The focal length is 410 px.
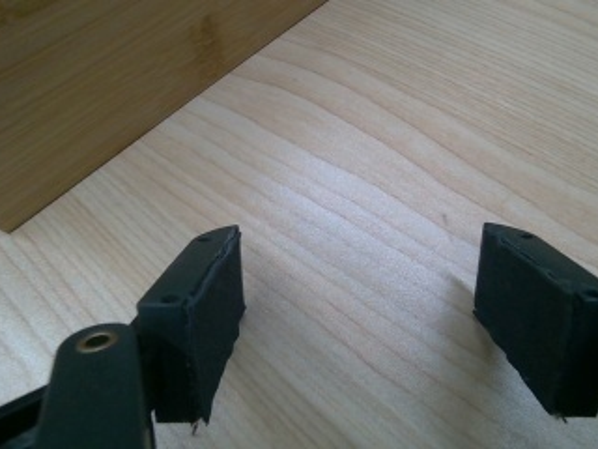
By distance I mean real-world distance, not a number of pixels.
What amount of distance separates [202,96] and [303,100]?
37mm

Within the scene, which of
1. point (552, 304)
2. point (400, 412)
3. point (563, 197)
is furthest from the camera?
point (563, 197)

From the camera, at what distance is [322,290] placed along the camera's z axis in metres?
0.108

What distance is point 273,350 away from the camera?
101 mm

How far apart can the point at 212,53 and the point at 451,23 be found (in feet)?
0.325

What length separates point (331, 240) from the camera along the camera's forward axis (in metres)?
0.115

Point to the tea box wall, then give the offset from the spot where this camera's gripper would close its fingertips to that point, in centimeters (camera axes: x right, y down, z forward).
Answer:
(71, 85), offset (-7.7, -4.4, 0.1)

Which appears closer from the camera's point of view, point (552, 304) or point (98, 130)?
point (552, 304)

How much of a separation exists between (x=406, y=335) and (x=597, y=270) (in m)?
0.057

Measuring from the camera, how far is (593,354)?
2.37 inches

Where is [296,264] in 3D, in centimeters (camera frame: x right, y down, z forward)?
(-0.1, 1.1, 11.2)

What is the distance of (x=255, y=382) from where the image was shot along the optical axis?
0.318 ft

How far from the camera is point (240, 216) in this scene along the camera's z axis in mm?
121

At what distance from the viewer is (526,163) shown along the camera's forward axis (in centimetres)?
12.5

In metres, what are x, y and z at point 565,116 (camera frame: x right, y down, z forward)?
(0.093, -0.038, 0.135)

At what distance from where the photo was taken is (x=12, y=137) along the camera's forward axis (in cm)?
10.9

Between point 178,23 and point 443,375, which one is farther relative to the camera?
point 178,23

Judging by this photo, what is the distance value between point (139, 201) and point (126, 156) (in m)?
0.020
